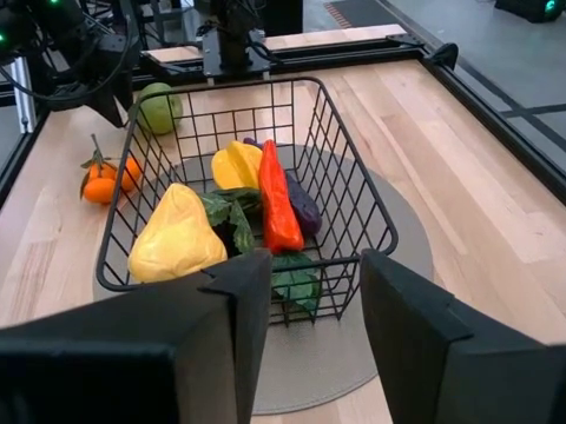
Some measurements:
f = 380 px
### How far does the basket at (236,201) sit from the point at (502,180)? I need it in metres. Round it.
around 0.37 m

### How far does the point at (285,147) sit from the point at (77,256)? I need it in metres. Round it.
around 0.31 m

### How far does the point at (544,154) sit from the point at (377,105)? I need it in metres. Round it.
around 0.26 m

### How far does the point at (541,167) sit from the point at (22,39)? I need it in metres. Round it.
around 0.69 m

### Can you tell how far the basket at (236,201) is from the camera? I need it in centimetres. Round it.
around 34 cm

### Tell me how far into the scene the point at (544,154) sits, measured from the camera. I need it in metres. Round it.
around 0.52 m

